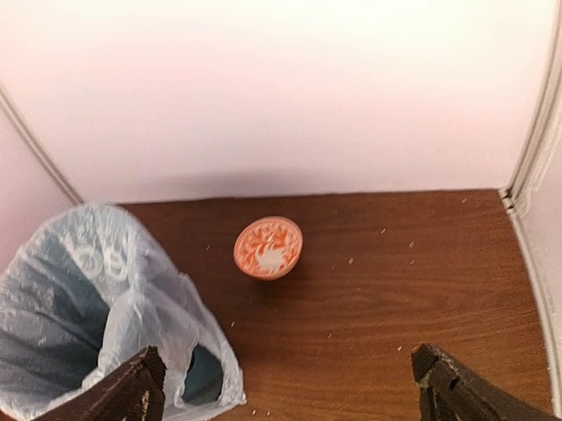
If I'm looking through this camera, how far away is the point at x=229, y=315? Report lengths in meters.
0.476 meters
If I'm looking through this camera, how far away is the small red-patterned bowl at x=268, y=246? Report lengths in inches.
21.0 inches
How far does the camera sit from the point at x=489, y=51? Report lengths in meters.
0.342 meters
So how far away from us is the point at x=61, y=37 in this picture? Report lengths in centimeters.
41.0 centimeters
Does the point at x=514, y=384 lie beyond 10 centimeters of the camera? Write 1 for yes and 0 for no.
1
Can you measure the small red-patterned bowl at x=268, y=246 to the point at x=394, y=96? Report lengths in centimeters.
34.0 centimeters
